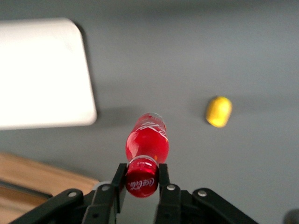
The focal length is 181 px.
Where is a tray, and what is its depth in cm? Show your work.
Position in the image: (42, 73)
Opposite edges: (43, 19), (48, 127)
Size in pixels = sqrt((48 - 43)^2 + (127 - 19)^2) = 108 px
True size: about 28.3 cm
Distance from the camera = focal length * true size / size in pixels = 181 * 28.3 / 108 = 47.4 cm
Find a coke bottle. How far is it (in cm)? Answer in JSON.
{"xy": [147, 140], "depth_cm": 19.1}
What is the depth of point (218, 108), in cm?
45.3
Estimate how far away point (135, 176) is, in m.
0.133
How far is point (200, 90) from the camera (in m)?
0.475
